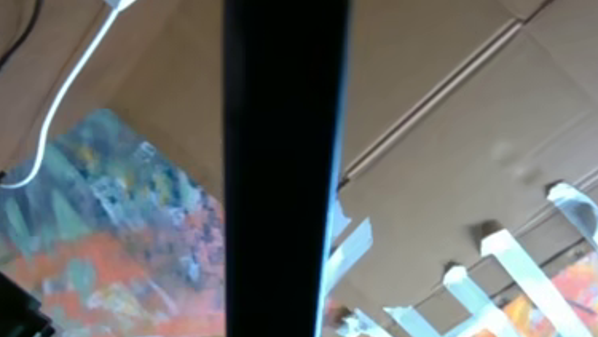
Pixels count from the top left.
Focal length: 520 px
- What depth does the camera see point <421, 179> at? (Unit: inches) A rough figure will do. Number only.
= 39
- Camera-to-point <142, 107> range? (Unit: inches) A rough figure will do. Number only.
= 39
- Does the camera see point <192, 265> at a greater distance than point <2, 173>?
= yes
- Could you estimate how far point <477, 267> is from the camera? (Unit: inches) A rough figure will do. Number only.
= 42
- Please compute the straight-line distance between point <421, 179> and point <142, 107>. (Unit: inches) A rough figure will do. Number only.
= 22
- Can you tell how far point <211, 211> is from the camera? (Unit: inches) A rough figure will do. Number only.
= 42
